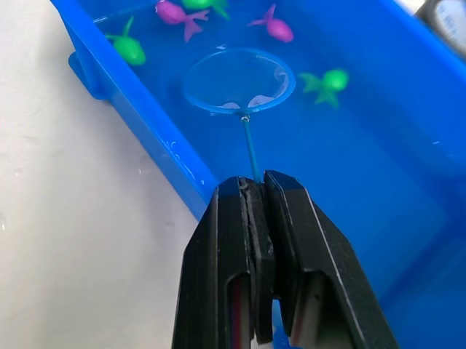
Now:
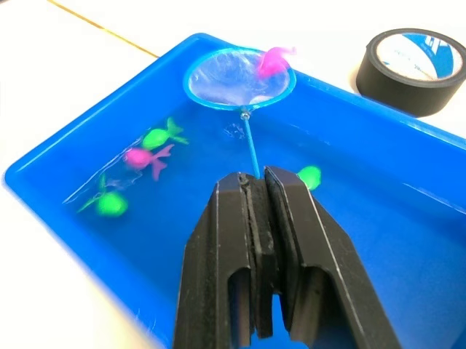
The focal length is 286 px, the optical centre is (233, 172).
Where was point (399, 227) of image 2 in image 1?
[399, 178]
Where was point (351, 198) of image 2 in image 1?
[365, 137]
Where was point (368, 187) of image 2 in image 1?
[385, 133]
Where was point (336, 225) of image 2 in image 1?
on the gripper
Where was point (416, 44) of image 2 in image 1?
out of view
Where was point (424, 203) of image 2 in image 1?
[428, 165]
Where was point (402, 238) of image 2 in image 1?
[398, 187]
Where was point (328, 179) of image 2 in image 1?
[350, 112]
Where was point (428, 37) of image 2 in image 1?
out of view
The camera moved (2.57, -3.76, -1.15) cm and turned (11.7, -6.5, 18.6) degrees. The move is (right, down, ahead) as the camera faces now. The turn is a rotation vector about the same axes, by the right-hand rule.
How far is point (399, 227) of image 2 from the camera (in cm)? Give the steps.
Same point in image 1: (399, 178)
Lens distortion: small
Without the rotation = (399, 178) rotated by (-11.7, 6.5, -18.6) degrees = (449, 175)
Shift in y = 175 - 227 = -52 px
Pixels from centre = 175 - 172 = 3 px
Depth = (focal length * move down - pixels from centre * move ahead) / shift = (286 * (-3.76) - 3 * (-1.15)) / (-52) = (-1075.36 - (-3.45)) / (-52) = -1071.91 / (-52) = 20.6 cm
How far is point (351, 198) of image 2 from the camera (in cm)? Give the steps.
Same point in image 1: (365, 137)
Lens distortion: small
Without the rotation = (365, 137) rotated by (-11.7, 6.5, -18.6) degrees = (393, 147)
Shift in y = 147 - 198 = -51 px
Pixels from centre = 147 - 172 = -25 px
Depth = (focal length * move down - pixels from centre * move ahead) / shift = (286 * (-3.76) - (-25) * (-1.15)) / (-51) = (-1075.36 - 28.75) / (-51) = -1104.11 / (-51) = 21.6 cm
